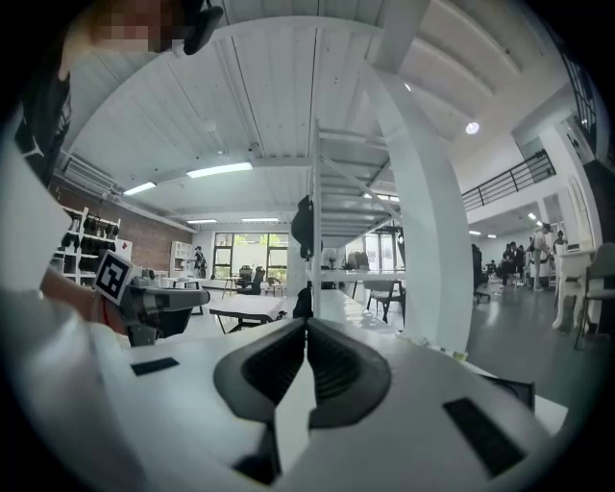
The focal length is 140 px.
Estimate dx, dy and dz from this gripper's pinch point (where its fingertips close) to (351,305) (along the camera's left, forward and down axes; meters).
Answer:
(-0.473, 1.460, 0.612)

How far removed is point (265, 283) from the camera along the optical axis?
4416 millimetres

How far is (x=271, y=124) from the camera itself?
156.4 centimetres

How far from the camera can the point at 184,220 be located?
4.127 m

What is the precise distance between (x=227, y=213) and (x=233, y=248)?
119.6 centimetres

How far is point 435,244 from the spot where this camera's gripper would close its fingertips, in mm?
596

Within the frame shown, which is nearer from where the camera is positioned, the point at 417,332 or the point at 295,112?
the point at 417,332

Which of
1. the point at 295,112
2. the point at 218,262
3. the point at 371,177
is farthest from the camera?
the point at 218,262

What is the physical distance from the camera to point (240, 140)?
176.7 centimetres

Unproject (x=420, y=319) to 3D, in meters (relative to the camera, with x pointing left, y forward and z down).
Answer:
(-0.466, 0.490, 0.307)

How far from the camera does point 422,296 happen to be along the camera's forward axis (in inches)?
19.74

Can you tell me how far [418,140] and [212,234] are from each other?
5667mm

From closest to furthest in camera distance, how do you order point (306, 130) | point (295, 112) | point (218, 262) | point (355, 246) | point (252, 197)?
point (295, 112)
point (306, 130)
point (252, 197)
point (218, 262)
point (355, 246)

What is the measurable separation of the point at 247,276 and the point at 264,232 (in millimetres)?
1518

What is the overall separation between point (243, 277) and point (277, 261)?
3.909 feet

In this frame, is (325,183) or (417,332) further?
(325,183)

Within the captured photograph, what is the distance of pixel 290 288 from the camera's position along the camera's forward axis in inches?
175.55

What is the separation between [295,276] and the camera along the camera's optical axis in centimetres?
449.1

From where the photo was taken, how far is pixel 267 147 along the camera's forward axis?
1.974 metres

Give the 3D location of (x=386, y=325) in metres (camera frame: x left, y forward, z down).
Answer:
(-0.570, 0.936, 0.585)

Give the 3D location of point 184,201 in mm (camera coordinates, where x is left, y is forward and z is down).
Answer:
(3618, 3289, -1328)

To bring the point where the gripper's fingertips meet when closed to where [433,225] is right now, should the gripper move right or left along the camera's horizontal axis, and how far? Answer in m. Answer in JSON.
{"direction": "right", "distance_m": 0.484}

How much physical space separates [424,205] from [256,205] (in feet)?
13.400

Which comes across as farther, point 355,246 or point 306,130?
point 355,246

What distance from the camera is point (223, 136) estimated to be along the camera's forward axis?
1.637 metres

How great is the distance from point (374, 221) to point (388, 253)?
455.7 centimetres

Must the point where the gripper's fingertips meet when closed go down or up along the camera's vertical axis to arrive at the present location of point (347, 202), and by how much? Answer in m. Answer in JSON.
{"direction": "up", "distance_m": 0.322}
